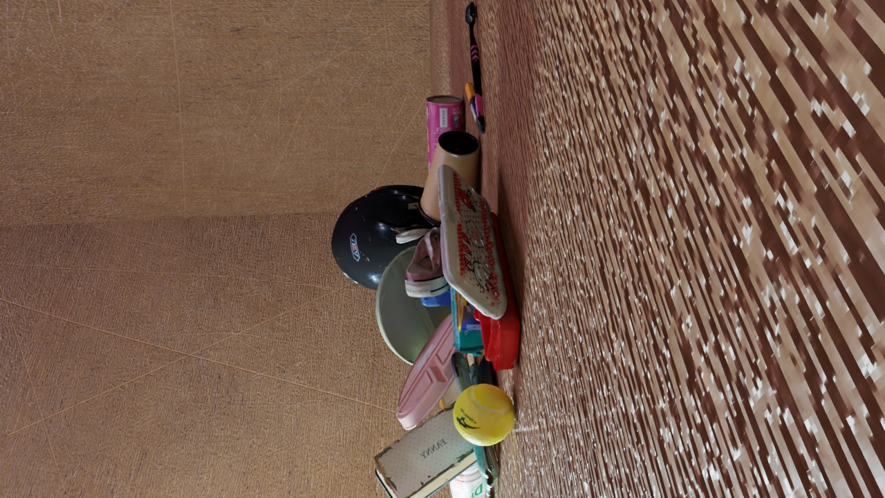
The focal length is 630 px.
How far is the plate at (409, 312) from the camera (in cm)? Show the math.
Edge pixels: (412, 247), (409, 364)
Physical span across the line of sight ≈ 22.2 cm
Span in pixels = √((412 − 409)² + (364 − 247)²) = 117 px
Distance = focal length × physical span / span in pixels = 630 × 22.2 / 117 = 119.5 cm
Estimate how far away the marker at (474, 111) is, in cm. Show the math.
Edge pixels: (468, 82), (484, 133)
Physical span across the line of sight ≈ 7.3 cm
Span in pixels = √((484 − 468)² + (133 − 82)²) = 53 px
Distance = focal length × physical span / span in pixels = 630 × 7.3 / 53 = 86.8 cm
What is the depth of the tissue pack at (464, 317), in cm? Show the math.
Edge pixels: (455, 289), (461, 352)
Physical span across the line of sight ≈ 9.1 cm
Span in pixels = √((461 − 455)² + (352 − 289)²) = 63 px
Distance = focal length × physical span / span in pixels = 630 × 9.1 / 63 = 91.0 cm
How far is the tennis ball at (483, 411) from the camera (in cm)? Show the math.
Edge pixels: (483, 383), (483, 446)
Physical span across the line of sight ≈ 6.7 cm
Span in pixels = 446 − 383 = 63 px
Distance = focal length × physical span / span in pixels = 630 × 6.7 / 63 = 67.0 cm
